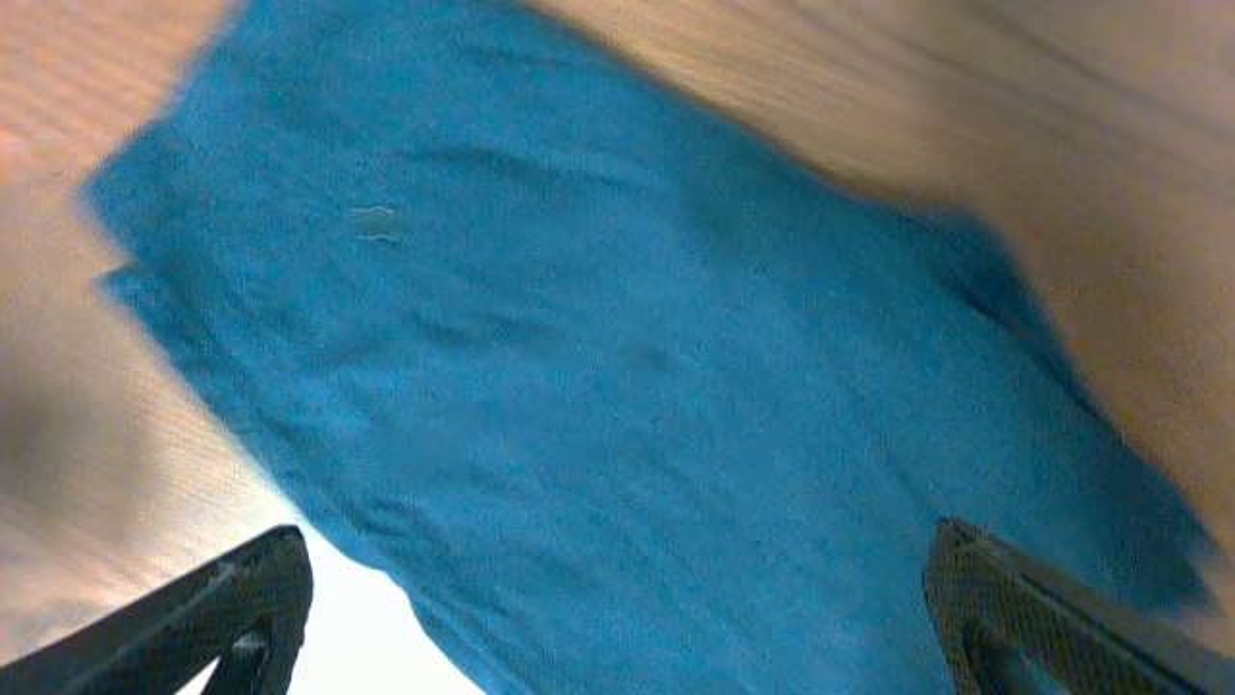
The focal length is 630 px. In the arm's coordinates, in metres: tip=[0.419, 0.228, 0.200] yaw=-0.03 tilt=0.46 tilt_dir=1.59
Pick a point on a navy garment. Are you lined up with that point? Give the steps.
Navy garment: at (624, 383)
Going straight down, the gripper lands at: (624, 433)
Gap right in the picture ≈ 0.000 m
Gap up in the picture ≈ 0.023 m
Picture right, in the arm's axes = (cos(yaw), sin(yaw)) = (cos(-0.03), sin(-0.03)) = (1.000, -0.030)
Picture up, in the arm's axes = (-sin(yaw), cos(yaw)) = (0.030, 1.000)
Move = gap right * picture right + gap up * picture up = 0.000 * (1.000, -0.030) + 0.023 * (0.030, 1.000) = (0.001, 0.023) m
Target = tip + move = (0.419, 0.228) + (0.001, 0.023) = (0.420, 0.251) m
Length of the move = sqrt(0.001^2 + 0.023^2) = 0.023 m
Lined up (within 0.02 m)? 0.023 >= 0.02, so no
